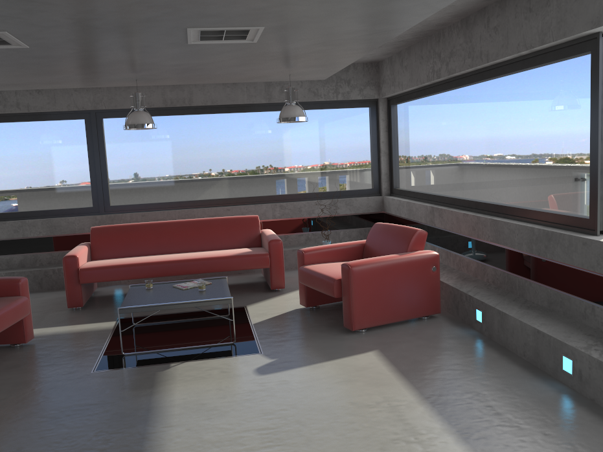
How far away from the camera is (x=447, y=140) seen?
6.97 m

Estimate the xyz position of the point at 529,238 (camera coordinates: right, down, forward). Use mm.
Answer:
(1992, 110, 5054)

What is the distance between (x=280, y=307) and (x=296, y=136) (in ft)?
10.6

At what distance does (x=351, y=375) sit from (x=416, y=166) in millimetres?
4267

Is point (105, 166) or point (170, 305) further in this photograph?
point (105, 166)

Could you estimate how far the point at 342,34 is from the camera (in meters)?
4.66

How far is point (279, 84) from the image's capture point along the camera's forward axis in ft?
27.7

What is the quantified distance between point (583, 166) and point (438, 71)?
99.6 inches

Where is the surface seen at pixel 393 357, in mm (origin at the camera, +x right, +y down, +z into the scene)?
(756, 1078, 4743)

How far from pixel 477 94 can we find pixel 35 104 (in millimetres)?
5820

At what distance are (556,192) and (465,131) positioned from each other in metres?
1.76

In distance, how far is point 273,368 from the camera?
15.2 feet

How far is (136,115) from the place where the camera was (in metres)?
6.53

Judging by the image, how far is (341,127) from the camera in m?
8.84

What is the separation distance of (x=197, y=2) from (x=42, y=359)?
3456 millimetres

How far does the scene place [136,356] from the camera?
5.06m

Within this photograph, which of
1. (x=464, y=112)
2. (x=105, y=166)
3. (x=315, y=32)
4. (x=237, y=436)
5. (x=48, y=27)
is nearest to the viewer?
(x=237, y=436)

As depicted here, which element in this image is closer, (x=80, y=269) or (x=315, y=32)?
(x=315, y=32)

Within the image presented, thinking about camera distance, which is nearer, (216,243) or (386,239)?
(386,239)

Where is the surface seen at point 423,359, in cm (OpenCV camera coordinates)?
(98, 108, 465)

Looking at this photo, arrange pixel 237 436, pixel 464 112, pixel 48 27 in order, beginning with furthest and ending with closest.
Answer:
pixel 464 112
pixel 48 27
pixel 237 436

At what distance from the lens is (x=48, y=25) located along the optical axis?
3807 mm

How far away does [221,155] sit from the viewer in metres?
8.56
